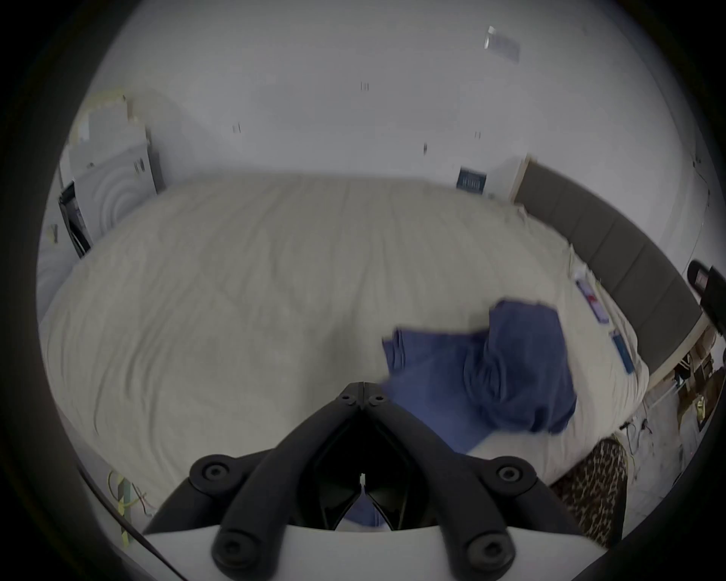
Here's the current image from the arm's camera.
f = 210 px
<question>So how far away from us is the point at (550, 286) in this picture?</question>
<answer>43.4 centimeters</answer>
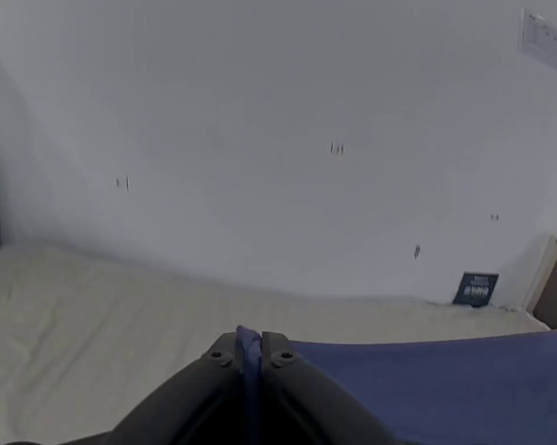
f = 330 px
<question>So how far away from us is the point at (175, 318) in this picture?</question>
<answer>82.9 centimeters</answer>
